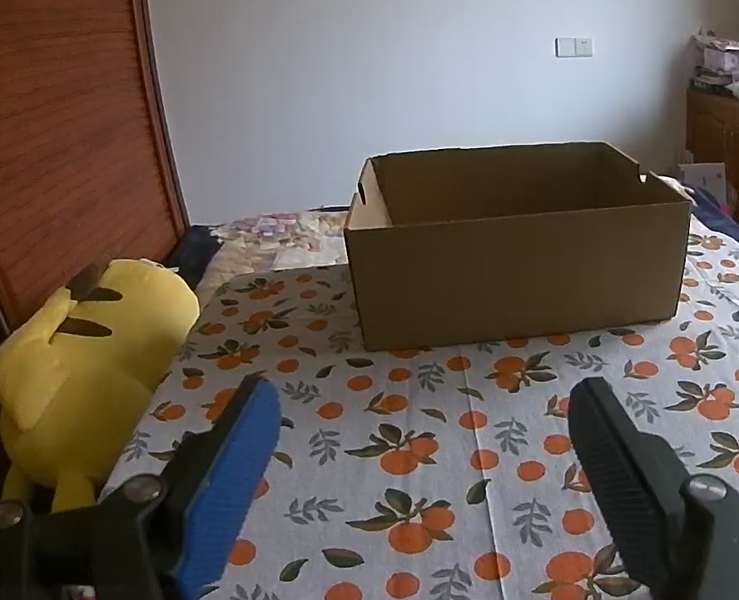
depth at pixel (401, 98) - 206.0 cm.
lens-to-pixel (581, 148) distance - 57.5 cm.
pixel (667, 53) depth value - 184.4 cm.
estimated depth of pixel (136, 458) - 37.1 cm.
